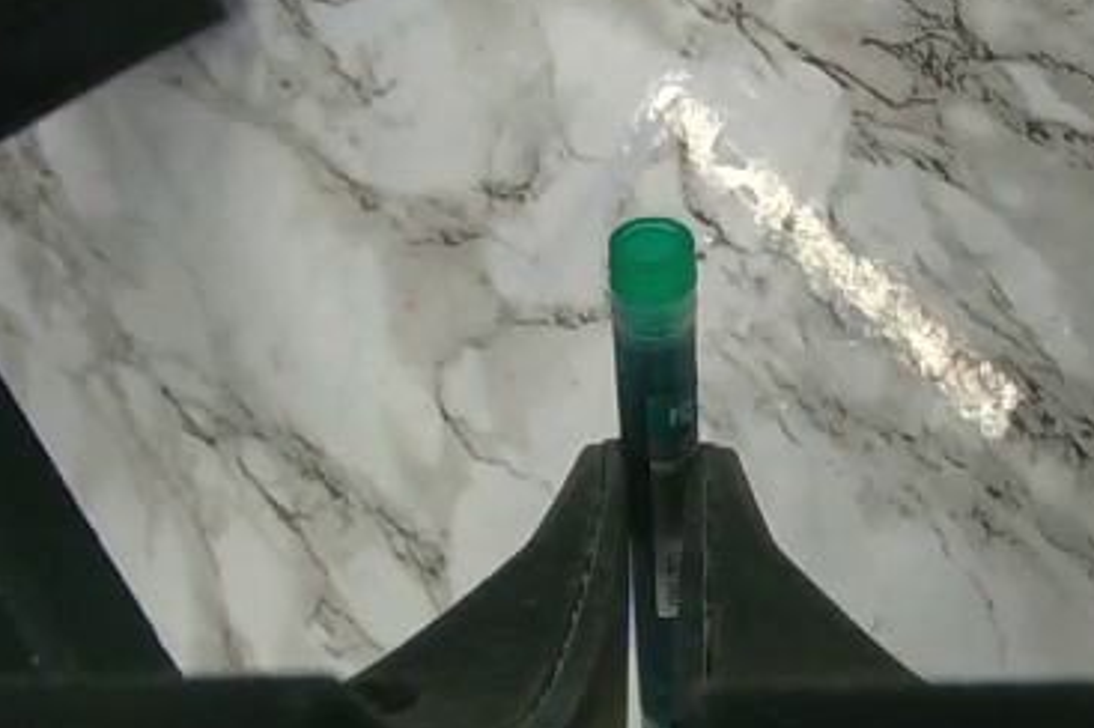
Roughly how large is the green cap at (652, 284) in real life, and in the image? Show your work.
True size ≈ 1.1 cm
Edges: (652, 219), (652, 326)
Apparent size = 326 - 219 = 107 px
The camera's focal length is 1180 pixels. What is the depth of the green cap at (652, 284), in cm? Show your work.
Depth = focal length · true size / apparent size = 1180 · 1.1 / 107 = 12.1 cm
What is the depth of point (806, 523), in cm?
24.0
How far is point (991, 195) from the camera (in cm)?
21.5
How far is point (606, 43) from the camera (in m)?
0.260
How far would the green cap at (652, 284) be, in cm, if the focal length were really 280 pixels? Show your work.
Depth = focal length · true size / apparent size = 280 · 1.1 / 107 = 2.9 cm
